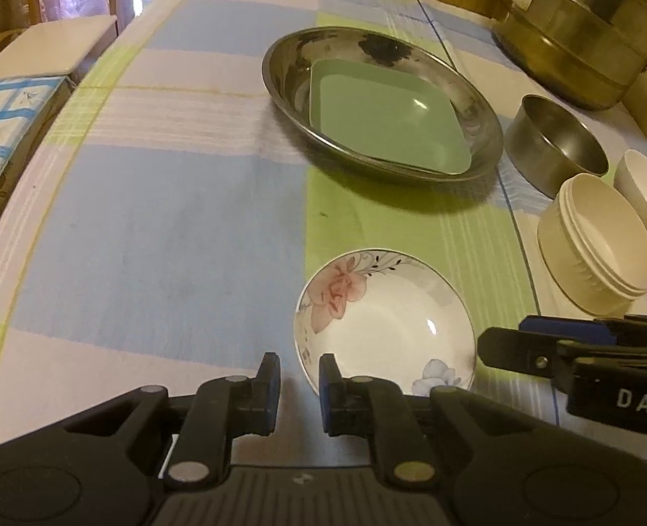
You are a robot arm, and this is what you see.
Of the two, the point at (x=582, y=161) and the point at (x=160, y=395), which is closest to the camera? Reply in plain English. The point at (x=160, y=395) sits closer.
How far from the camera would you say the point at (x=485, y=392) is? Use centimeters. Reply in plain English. It's 21.4 centimeters away.
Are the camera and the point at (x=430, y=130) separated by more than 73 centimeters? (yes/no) no
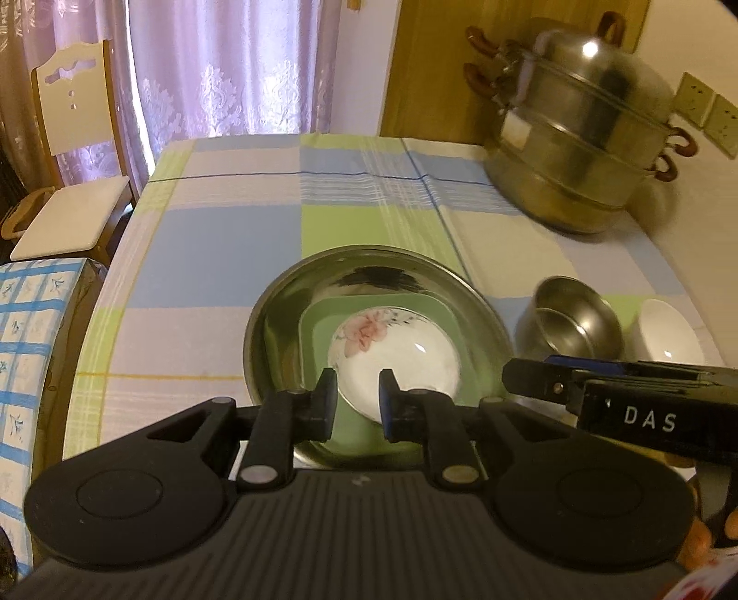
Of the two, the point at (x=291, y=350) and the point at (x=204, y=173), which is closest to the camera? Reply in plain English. The point at (x=291, y=350) sits closer.
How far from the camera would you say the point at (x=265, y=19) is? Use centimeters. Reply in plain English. It's 96.1 centimeters away.
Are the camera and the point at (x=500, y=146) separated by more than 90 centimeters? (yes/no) no
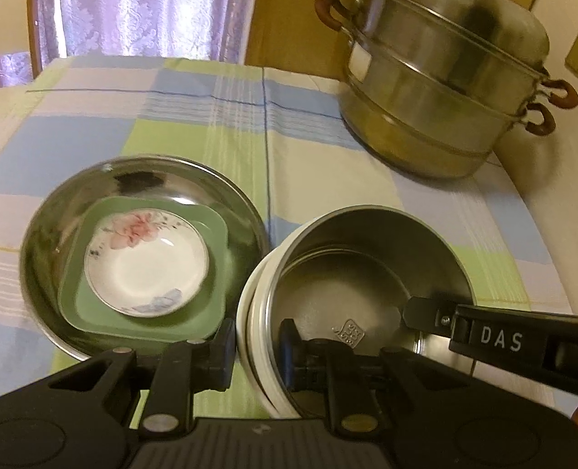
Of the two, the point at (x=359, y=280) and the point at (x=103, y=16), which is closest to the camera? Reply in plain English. The point at (x=359, y=280) sits closer.
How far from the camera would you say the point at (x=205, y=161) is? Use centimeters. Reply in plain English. It's 38.2 centimeters away.
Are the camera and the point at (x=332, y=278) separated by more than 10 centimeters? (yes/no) yes
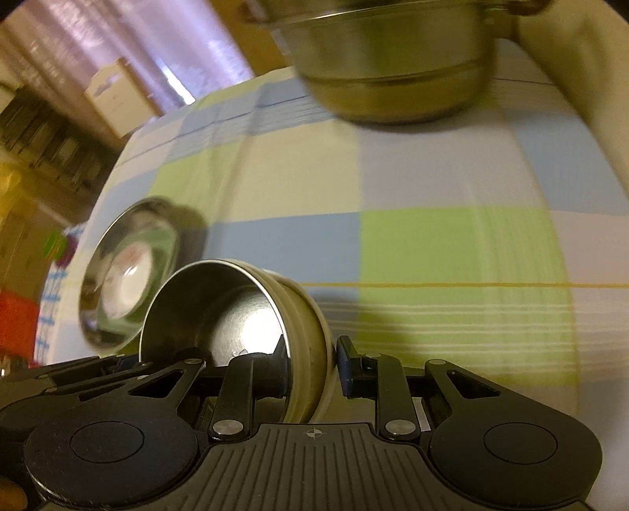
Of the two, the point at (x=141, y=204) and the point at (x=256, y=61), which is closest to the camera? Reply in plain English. The point at (x=141, y=204) sits closer.
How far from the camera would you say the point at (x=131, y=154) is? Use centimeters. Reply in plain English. It's 53.5 centimeters away.
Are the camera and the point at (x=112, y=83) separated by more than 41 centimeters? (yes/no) yes
